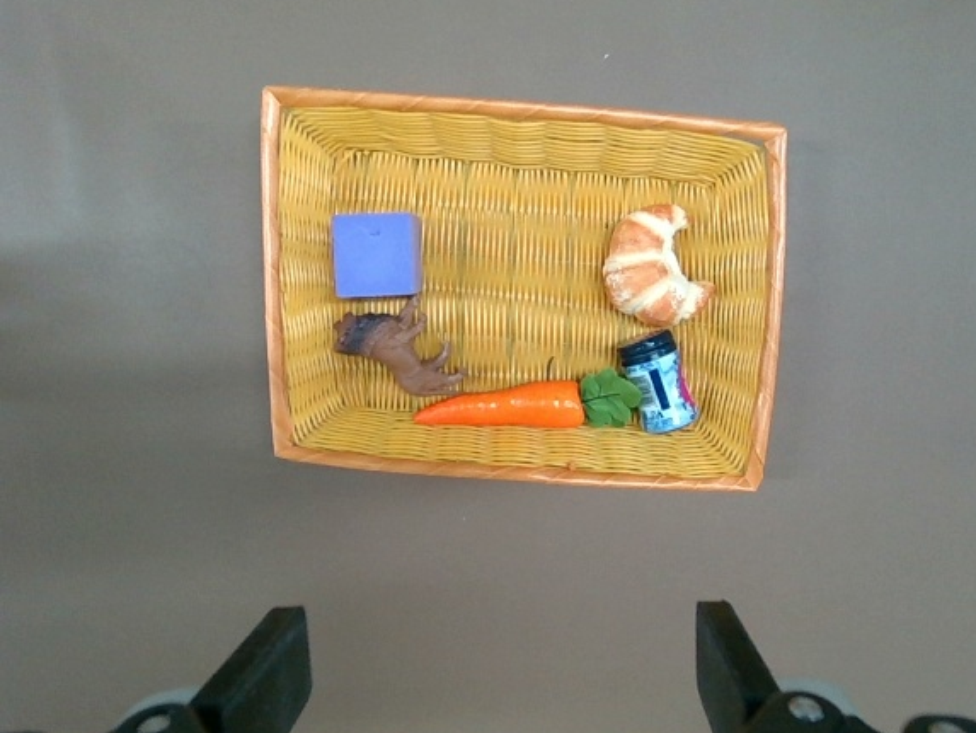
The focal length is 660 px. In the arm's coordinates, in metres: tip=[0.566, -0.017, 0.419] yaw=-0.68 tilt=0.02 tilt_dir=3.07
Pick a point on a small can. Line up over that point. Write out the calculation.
Small can: at (649, 357)
Going straight down, the gripper lands at: (540, 383)
Gap right in the image: about 0.089 m
Gap up in the image: about 0.023 m
Image right, in the arm's axes = (cos(yaw), sin(yaw)) = (cos(-0.68), sin(-0.68)) = (0.778, -0.629)
Image up, in the arm's axes = (-sin(yaw), cos(yaw)) = (0.629, 0.778)
Move = gap right * image right + gap up * image up = 0.089 * (0.778, -0.629) + 0.023 * (0.629, 0.778) = (0.084, -0.038) m
Target = tip + move = (0.566, -0.017) + (0.084, -0.038) = (0.650, -0.055) m
Length of the move = sqrt(0.084^2 + (-0.038)^2) = 0.092 m
Lined up before the move (within 0.02 m)? 0.092 >= 0.02, so no
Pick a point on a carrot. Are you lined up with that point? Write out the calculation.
Carrot: at (539, 403)
Going straight down, the gripper lands at: (540, 383)
Gap right in the image: about -0.001 m
Gap up in the image: about -0.015 m
Image right, in the arm's axes = (cos(yaw), sin(yaw)) = (cos(-0.68), sin(-0.68)) = (0.778, -0.629)
Image up, in the arm's axes = (-sin(yaw), cos(yaw)) = (0.629, 0.778)
Move = gap right * image right + gap up * image up = -0.001 * (0.778, -0.629) + (-0.015) * (0.629, 0.778) = (-0.010, -0.011) m
Target = tip + move = (0.566, -0.017) + (-0.010, -0.011) = (0.556, -0.028) m
Length of the move = sqrt((-0.010)^2 + (-0.011)^2) = 0.015 m
Lined up (within 0.02 m)? 0.015 < 0.02, so yes
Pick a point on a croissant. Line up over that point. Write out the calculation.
Croissant: at (649, 288)
Going straight down, the gripper lands at: (540, 383)
Gap right in the image: about 0.088 m
Gap up in the image: about 0.077 m
Image right, in the arm's axes = (cos(yaw), sin(yaw)) = (cos(-0.68), sin(-0.68)) = (0.778, -0.629)
Image up, in the arm's axes = (-sin(yaw), cos(yaw)) = (0.629, 0.778)
Move = gap right * image right + gap up * image up = 0.088 * (0.778, -0.629) + 0.077 * (0.629, 0.778) = (0.117, 0.005) m
Target = tip + move = (0.566, -0.017) + (0.117, 0.005) = (0.683, -0.012) m
Length of the move = sqrt(0.117^2 + 0.005^2) = 0.117 m
Lined up before the move (within 0.02 m)? 0.117 >= 0.02, so no
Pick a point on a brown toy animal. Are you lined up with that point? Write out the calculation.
Brown toy animal: at (380, 336)
Going straight down, the gripper lands at: (540, 383)
Gap right in the image: about -0.128 m
Gap up in the image: about 0.043 m
Image right, in the arm's axes = (cos(yaw), sin(yaw)) = (cos(-0.68), sin(-0.68)) = (0.778, -0.629)
Image up, in the arm's axes = (-sin(yaw), cos(yaw)) = (0.629, 0.778)
Move = gap right * image right + gap up * image up = -0.128 * (0.778, -0.629) + 0.043 * (0.629, 0.778) = (-0.073, 0.114) m
Target = tip + move = (0.566, -0.017) + (-0.073, 0.114) = (0.493, 0.097) m
Length of the move = sqrt((-0.073)^2 + 0.114^2) = 0.135 m
Lined up (within 0.02 m)? 0.135 >= 0.02, so no
